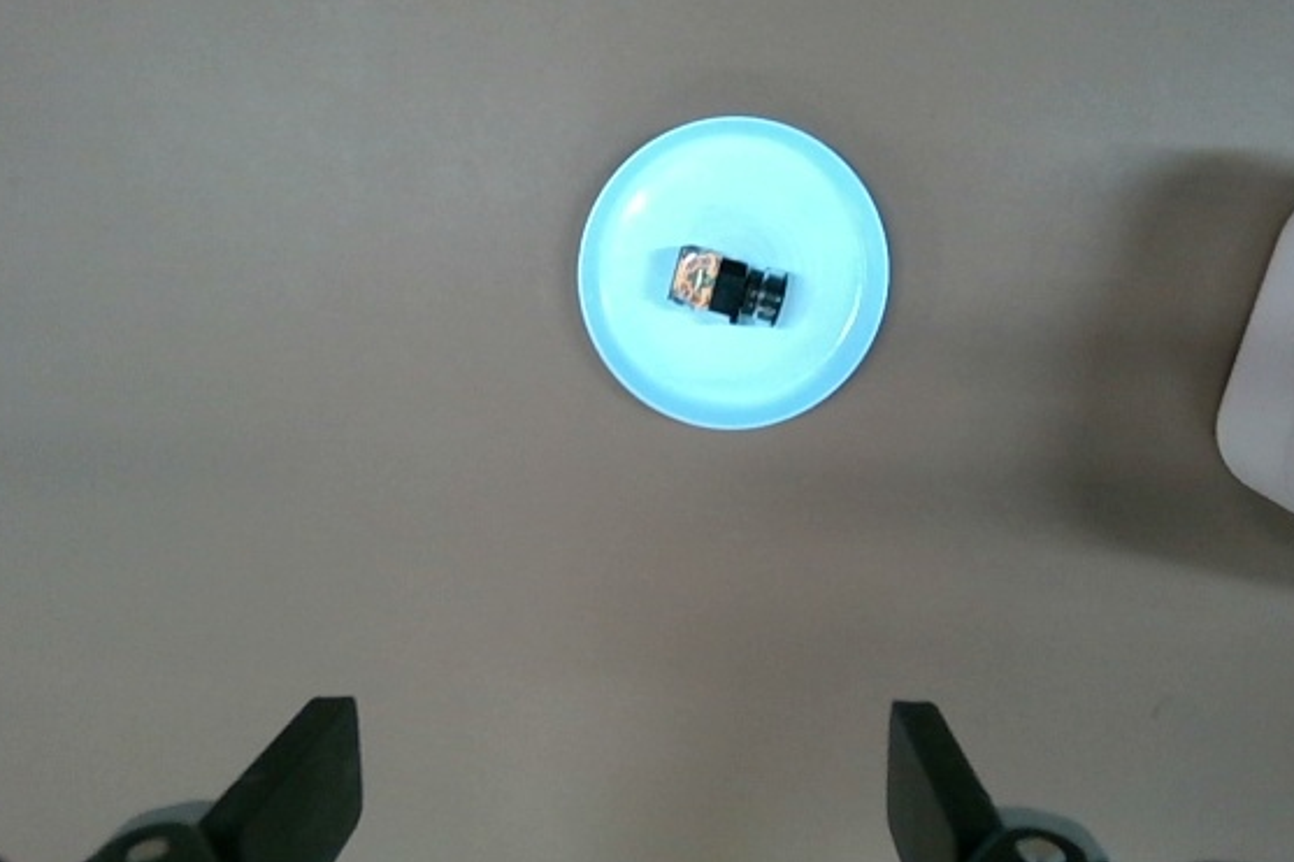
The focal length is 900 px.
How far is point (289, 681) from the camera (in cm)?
62.2
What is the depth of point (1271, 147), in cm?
53.6
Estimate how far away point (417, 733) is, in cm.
62.7
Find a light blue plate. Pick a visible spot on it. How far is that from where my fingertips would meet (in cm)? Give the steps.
Where the fingertips would meet: at (624, 750), depth ≈ 16.4 cm
Light blue plate: at (749, 189), depth ≈ 54.2 cm
Ahead = object depth - fingertip depth = 54.2 - 16.4 = 37.8 cm
Right of the fingertips ≈ 5.1 cm
Down from the fingertips ≈ -19.5 cm
Distance = sqrt(ahead^2 + right^2 + down^2) = sqrt(37.8^2 + 5.1^2 + (-19.5)^2) = 42.8 cm
